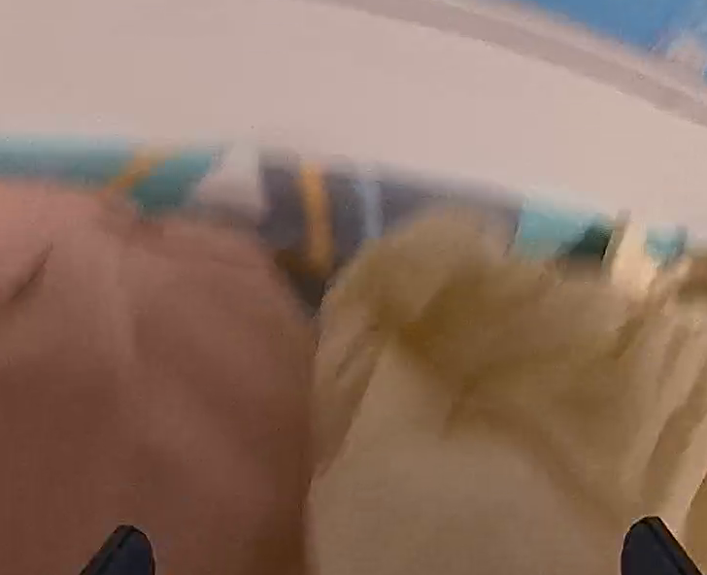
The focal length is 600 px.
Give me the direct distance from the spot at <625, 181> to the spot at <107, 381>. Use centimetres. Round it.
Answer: The distance is about 32 cm.
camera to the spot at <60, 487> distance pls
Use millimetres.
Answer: Depth: 137 mm.
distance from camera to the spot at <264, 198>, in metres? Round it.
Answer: The camera is 0.30 m from the spot at <264, 198>.
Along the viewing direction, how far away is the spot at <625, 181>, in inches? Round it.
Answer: Close to 14 in.
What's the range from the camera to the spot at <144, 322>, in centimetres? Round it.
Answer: It's about 19 cm away.
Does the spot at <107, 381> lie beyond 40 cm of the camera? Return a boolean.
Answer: False
